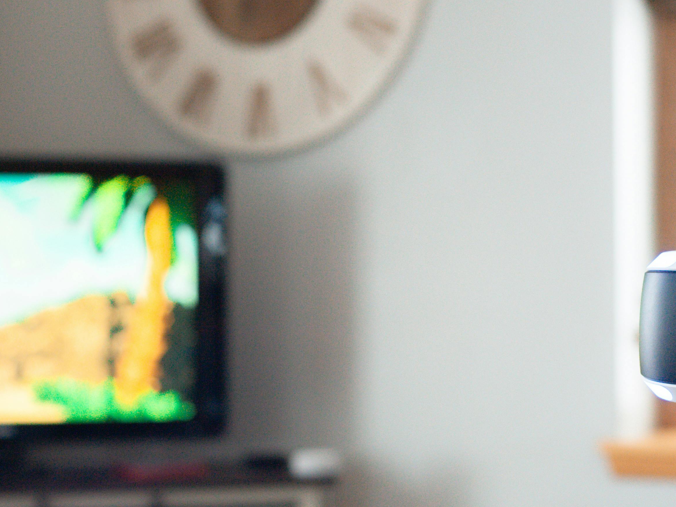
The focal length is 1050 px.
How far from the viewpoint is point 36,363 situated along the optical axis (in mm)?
2582

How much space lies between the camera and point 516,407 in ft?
8.67

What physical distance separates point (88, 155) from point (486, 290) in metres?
1.13

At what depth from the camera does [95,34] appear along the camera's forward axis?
3.05 m

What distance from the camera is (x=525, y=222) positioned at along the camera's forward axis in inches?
105

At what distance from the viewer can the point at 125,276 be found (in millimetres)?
2611

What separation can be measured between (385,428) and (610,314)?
67 cm

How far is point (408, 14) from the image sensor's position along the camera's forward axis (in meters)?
2.77

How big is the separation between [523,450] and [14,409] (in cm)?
126

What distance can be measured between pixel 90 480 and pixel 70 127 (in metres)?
1.08

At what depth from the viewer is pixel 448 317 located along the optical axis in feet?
8.96

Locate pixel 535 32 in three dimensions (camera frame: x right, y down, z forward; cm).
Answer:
(50, -56, 266)

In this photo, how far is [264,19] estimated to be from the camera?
2.92 meters

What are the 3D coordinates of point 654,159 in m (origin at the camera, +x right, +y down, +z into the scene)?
(0.85, -0.25, 2.80)

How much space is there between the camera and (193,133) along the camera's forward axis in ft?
9.70

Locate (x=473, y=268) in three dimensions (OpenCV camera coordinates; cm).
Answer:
(35, 4, 271)

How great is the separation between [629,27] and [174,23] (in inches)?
48.4

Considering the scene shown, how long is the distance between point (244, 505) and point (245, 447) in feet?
1.50
